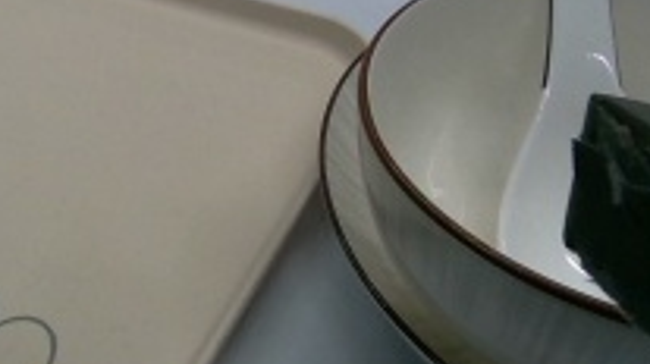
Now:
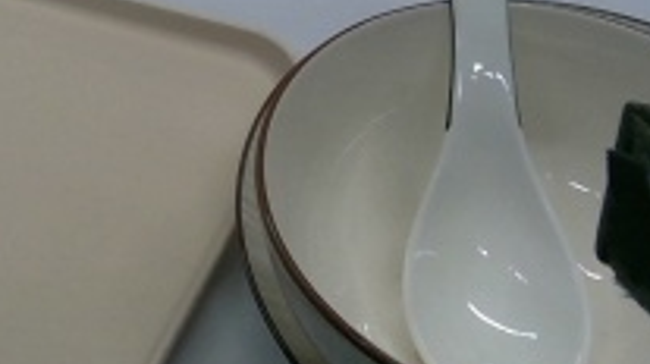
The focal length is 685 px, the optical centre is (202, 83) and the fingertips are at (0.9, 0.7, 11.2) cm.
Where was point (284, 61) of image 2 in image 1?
[353, 48]
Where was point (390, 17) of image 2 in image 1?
out of view
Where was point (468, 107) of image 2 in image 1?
[565, 76]
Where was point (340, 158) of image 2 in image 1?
[430, 118]
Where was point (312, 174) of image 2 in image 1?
[406, 132]
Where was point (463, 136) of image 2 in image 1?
[560, 101]
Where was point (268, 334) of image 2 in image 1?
[358, 284]
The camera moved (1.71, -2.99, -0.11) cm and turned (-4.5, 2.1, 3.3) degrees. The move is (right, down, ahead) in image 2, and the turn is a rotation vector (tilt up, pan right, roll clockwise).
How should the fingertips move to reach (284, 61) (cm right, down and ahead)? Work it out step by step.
In image 1: (353, 48)
Lens distortion: small
With the camera's turn undone = (353, 48) rotated by (4.5, -2.1, -3.3) degrees = (324, -14)
Shift in y = -14 − 61 = -75 px
Pixels from centre = -14 − 83 = -97 px
Depth = (focal length × move down − pixels from centre × move ahead) / shift = (685 × (-2.99) − (-97) × (-0.11)) / (-75) = (-2048.15 − 10.67) / (-75) = -2058.82 / (-75) = 27.5 cm
Right of the camera = (x − centre x) × depth / focal length = (284 − 202) × 27.5 / 685 = 3.3 cm
Down from the camera = (y − centre y) × depth / focal length = (61 − 83) × 27.5 / 685 = -0.9 cm
Offset = (right, down, depth) − fingertips = (3.3, -0.9, 27.5) − (0.9, 0.7, 11.2) = (2.4, -1.6, 16.3) cm
Would closing now pinch that exact spot? no
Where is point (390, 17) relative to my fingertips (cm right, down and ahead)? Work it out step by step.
In image 1: out of view, so can't triangulate
Depth by eye ≈ 18.5 cm
Right of the camera = (x − centre x) × depth / focal length = (390 − 202) × 18.5 / 685 = 5.1 cm
Down from the camera = (y − centre y) × depth / focal length = (17 − 83) × 18.5 / 685 = -1.8 cm
Offset = (right, down, depth) − fingertips = (5.1, -1.8, 18.5) − (0.9, 0.7, 11.2) = (4.2, -2.5, 7.3) cm
Would closing now pinch that exact spot? no
